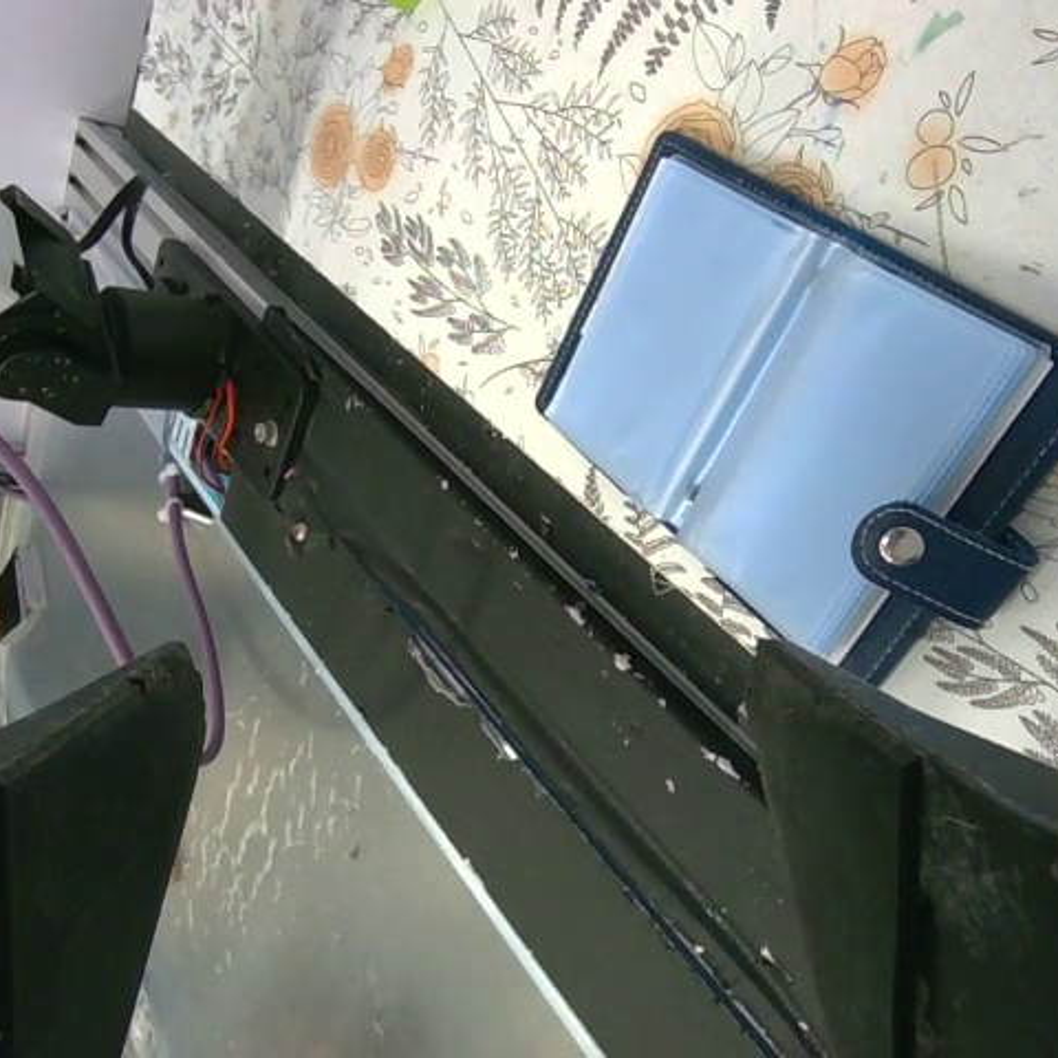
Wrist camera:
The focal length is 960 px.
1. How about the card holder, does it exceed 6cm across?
yes
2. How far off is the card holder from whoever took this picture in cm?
25.7
